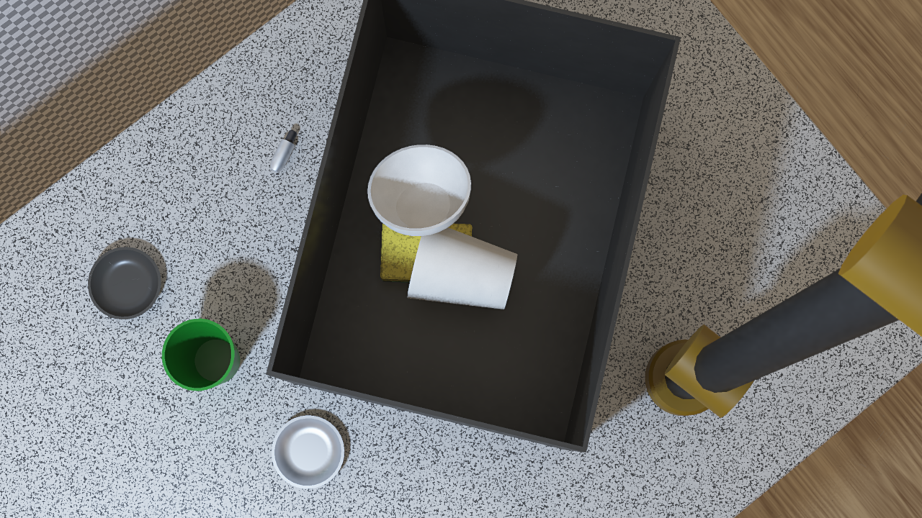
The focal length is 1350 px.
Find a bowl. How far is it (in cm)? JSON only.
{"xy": [419, 190], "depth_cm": 138.5}
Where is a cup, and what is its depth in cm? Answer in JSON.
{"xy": [462, 270], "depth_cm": 135.4}
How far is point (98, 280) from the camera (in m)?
1.451
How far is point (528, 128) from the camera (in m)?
1.482
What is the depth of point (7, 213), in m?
2.123
